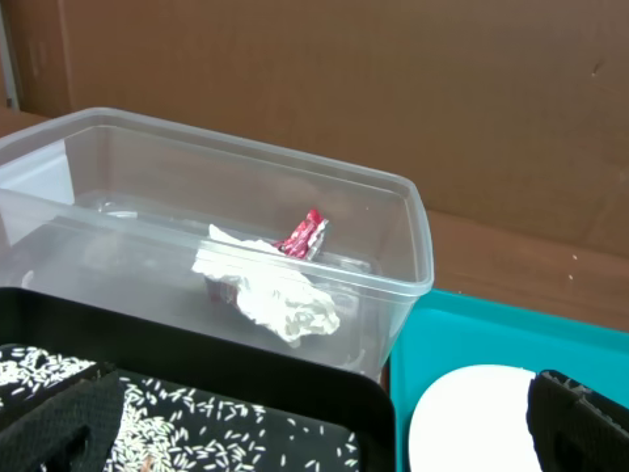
Prompt: How far from the tips of my gripper is the teal tray near [464, 332] in millimetres?
Response: 327 millimetres

